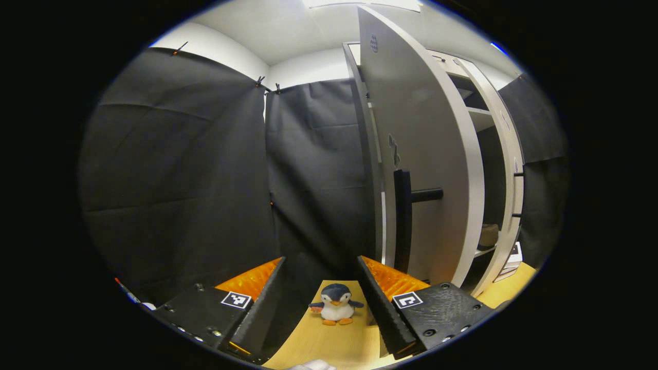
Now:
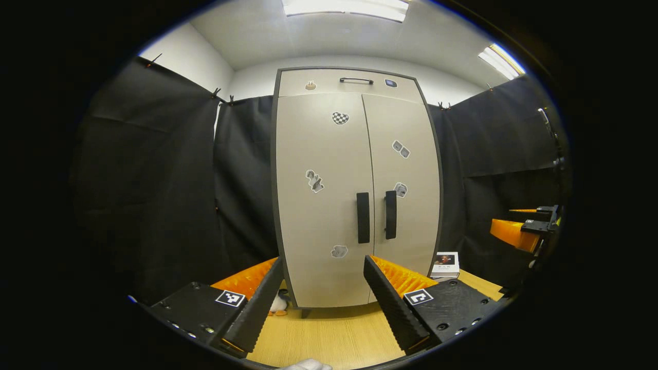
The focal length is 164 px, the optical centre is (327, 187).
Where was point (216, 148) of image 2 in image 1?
[268, 137]
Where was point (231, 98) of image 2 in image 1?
[277, 87]
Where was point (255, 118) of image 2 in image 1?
[309, 104]
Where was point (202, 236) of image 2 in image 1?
[254, 235]
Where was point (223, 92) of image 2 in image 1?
[266, 82]
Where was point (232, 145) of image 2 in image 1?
[286, 134]
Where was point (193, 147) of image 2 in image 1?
[241, 135]
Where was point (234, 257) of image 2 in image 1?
[289, 257]
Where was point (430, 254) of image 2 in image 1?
[512, 241]
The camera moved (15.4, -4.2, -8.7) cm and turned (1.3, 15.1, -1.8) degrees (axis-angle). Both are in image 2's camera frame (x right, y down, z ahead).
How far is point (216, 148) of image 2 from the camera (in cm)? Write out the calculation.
In image 1: (268, 137)
Lens distortion: too large to triangulate
Estimated depth ≈ 85.5 cm
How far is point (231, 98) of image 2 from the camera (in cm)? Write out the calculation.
In image 1: (277, 87)
Lens distortion: too large to triangulate
Estimated depth ≈ 88.5 cm
